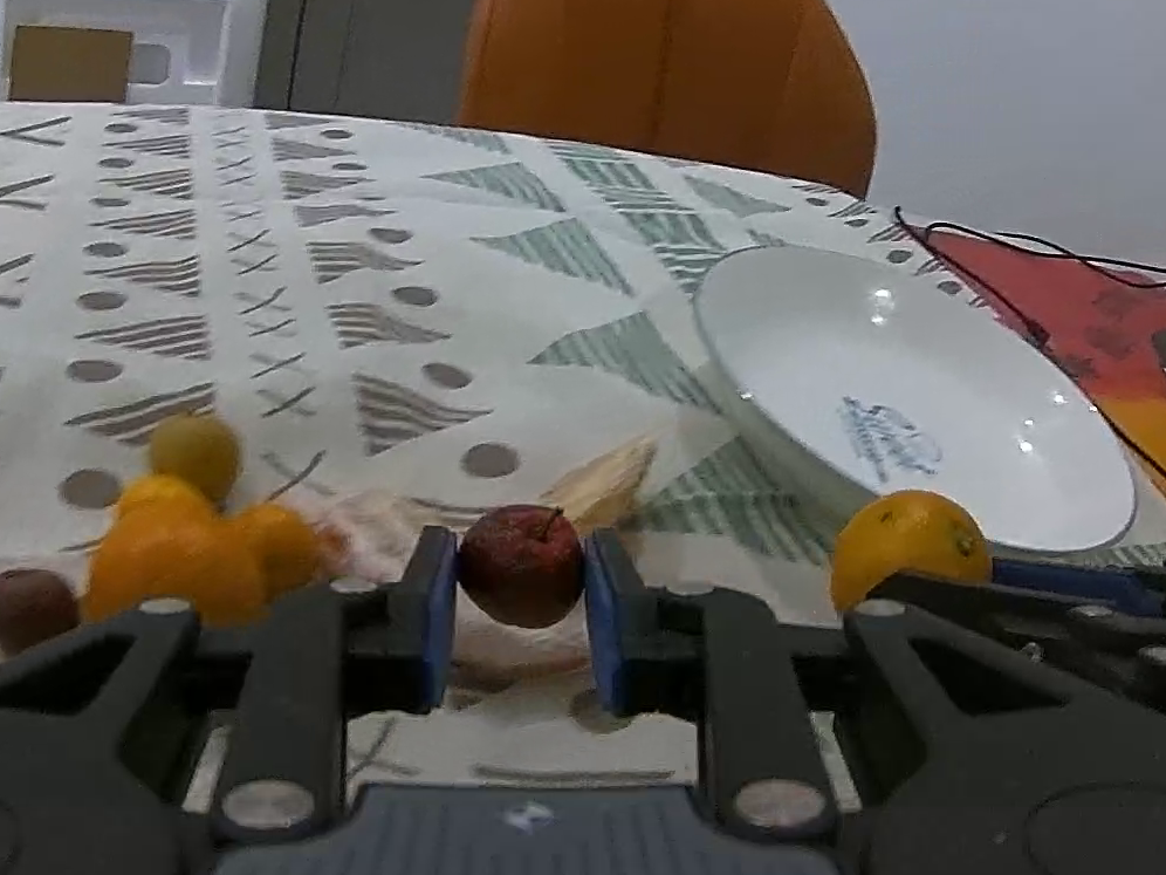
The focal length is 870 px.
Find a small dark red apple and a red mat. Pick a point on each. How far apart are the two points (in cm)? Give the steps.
Small dark red apple: at (521, 564), depth ≈ 13.7 cm
Red mat: at (1038, 287), depth ≈ 62.0 cm
Gap in the image plane ≈ 42.4 cm
Depth gap = 62.0 − 13.7 = 48.3 cm
Distance = √(gap in the image plane² + depth gap²) = √(42.4² + 48.3²) = 64.3 cm
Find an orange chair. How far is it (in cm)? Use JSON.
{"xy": [666, 42], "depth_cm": 84.3}
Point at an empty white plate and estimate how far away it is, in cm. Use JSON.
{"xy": [911, 382], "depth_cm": 39.2}
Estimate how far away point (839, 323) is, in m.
0.40
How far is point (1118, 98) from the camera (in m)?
0.86
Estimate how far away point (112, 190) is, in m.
0.38
